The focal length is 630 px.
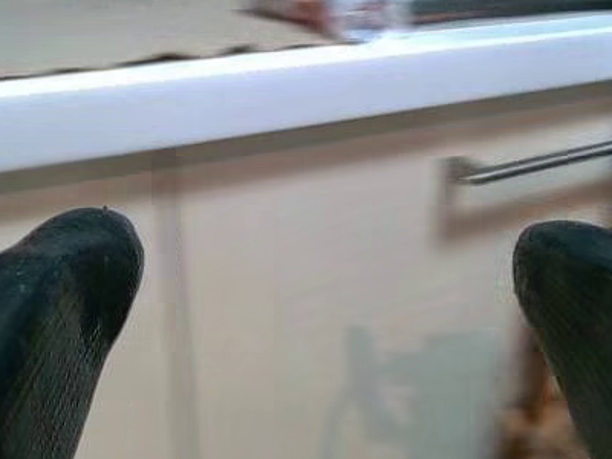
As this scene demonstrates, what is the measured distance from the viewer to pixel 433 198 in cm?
43.6

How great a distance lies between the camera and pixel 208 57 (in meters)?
0.339

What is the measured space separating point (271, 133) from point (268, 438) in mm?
244

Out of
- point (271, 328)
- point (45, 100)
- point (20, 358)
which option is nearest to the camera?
point (20, 358)

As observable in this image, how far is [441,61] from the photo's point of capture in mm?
375

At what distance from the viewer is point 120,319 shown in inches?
3.80

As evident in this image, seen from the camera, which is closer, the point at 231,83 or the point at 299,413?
the point at 231,83

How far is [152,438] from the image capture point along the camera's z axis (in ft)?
1.370

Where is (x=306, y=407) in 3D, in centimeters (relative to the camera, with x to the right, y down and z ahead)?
(0.0, 13.3, 47.9)

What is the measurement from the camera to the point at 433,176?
0.426 metres

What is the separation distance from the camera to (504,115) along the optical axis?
1.412ft

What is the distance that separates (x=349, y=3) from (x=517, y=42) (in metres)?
0.120

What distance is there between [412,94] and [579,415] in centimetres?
30.0

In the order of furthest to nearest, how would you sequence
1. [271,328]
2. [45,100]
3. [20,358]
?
[271,328] > [45,100] > [20,358]

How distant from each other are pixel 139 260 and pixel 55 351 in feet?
0.101

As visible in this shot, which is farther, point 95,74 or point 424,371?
point 424,371

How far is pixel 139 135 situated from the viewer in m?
0.299

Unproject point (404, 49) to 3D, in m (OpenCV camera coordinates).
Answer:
(0.059, -0.106, 0.366)

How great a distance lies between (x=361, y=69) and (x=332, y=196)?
0.083m

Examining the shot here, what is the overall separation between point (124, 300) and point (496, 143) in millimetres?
387

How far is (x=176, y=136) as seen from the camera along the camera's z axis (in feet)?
1.013

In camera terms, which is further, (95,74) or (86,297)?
(95,74)

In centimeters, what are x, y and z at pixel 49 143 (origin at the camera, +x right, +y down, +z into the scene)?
(-11.8, -3.9, 27.9)
